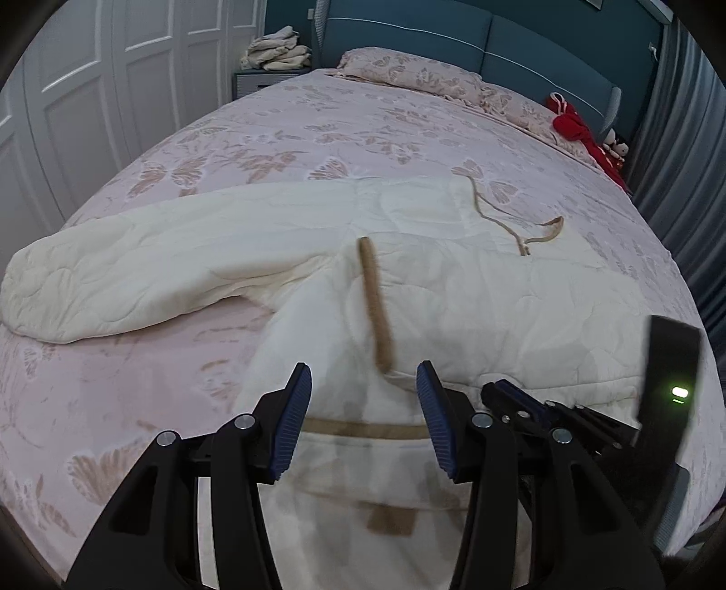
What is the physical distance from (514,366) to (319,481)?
0.167m

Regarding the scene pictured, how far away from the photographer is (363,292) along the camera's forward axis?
0.214 meters

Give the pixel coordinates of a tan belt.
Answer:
(376, 310)

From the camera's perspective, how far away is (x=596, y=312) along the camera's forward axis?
9.77 inches

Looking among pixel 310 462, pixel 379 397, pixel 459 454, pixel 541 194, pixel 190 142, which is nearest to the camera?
pixel 459 454

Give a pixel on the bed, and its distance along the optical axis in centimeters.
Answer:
(317, 132), 47.7 centimeters

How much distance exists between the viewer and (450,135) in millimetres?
600

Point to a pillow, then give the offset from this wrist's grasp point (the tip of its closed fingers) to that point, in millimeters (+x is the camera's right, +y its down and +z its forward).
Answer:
[408, 73], offset (197, -994, 787)

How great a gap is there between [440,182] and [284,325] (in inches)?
10.36

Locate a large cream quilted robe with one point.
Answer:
(453, 290)

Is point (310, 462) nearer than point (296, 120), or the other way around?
point (310, 462)

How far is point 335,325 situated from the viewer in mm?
193

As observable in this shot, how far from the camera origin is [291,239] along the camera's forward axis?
224 millimetres

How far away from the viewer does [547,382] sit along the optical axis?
19.1 cm

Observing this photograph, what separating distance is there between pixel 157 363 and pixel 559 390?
33.4 centimetres

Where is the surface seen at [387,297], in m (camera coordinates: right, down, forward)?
(0.018, 0.002, 0.204)

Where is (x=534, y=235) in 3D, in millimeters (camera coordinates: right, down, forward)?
(241, -83, 334)

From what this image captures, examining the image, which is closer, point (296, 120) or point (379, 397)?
point (379, 397)

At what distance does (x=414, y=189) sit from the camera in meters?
0.306

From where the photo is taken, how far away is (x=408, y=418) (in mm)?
169

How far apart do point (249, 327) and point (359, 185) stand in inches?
7.63
